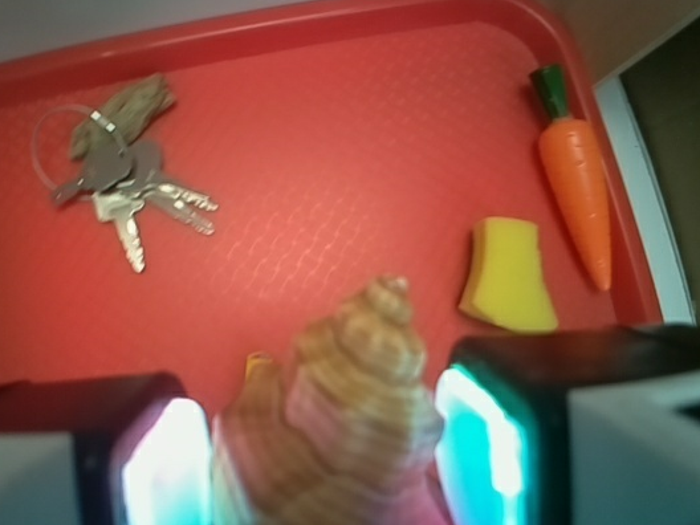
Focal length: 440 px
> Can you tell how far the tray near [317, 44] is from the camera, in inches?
9.7in
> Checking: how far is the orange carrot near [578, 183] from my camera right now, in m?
0.236m
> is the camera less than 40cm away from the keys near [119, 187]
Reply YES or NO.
YES
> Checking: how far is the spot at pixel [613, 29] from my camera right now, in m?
0.222m
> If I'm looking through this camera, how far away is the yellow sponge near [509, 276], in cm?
21.5cm
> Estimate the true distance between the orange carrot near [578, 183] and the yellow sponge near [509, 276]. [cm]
7.0cm
